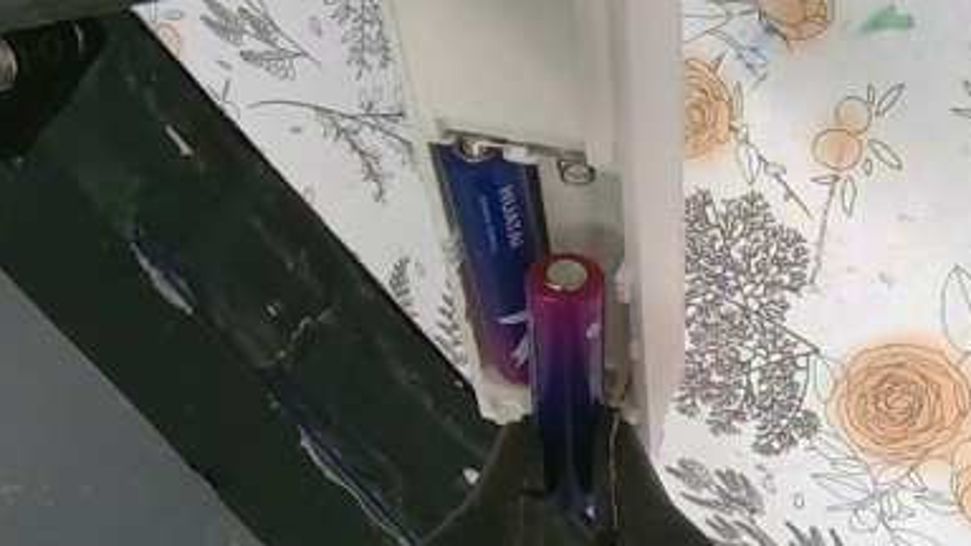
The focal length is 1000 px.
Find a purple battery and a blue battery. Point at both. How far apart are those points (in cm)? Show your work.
Purple battery: at (565, 284), depth: about 12.6 cm
Blue battery: at (486, 188), depth: about 11.9 cm
Difference in the image plane: about 1.5 cm
Depth difference = 12.6 - 11.9 = 0.7 cm
Straight-line distance = sqrt(difference in the image plane^2 + depth difference^2) = sqrt(1.5^2 + 0.7^2) = 1.7 cm
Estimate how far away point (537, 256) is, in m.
0.128
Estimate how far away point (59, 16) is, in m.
0.098
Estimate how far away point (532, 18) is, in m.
0.100
